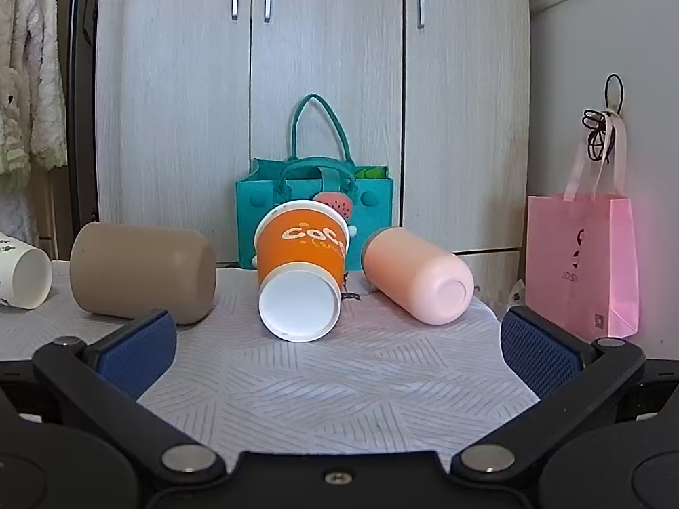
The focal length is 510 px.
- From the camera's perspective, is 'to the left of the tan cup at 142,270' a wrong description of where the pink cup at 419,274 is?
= yes
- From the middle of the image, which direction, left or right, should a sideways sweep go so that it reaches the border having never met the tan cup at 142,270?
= right
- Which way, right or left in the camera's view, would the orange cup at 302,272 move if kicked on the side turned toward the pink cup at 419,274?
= left
